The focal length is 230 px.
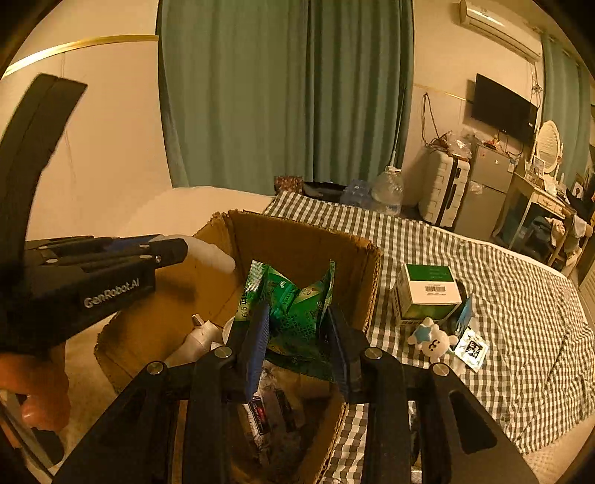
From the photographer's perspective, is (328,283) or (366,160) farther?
(366,160)

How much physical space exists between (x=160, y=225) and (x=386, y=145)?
189.8cm

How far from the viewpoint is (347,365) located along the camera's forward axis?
0.231 ft

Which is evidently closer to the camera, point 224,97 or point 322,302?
point 322,302

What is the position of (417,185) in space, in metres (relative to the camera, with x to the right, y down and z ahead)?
(1.084, -0.584, 1.825)

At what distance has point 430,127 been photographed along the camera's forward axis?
4.884 ft

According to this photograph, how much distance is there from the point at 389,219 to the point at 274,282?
448 mm

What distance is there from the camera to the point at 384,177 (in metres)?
1.461

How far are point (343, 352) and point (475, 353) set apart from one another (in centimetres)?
35.6

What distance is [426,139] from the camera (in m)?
1.564

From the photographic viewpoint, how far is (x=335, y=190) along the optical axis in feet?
6.775

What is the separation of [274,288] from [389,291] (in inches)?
12.30

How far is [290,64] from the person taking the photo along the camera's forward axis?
1312mm

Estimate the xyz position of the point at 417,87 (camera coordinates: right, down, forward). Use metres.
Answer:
(0.989, -1.333, 1.341)

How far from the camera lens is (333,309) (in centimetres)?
10.6

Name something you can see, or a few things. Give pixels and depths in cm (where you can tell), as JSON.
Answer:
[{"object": "checked cloth", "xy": [502, 298]}, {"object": "cardboard box", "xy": [298, 238], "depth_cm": 29.7}, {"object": "crumpled green packet", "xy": [294, 309], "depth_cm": 11.3}, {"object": "small green-topped box", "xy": [428, 294], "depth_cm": 28.6}]

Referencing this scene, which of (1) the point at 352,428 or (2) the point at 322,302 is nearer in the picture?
(2) the point at 322,302

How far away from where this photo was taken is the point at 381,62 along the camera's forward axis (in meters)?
1.334
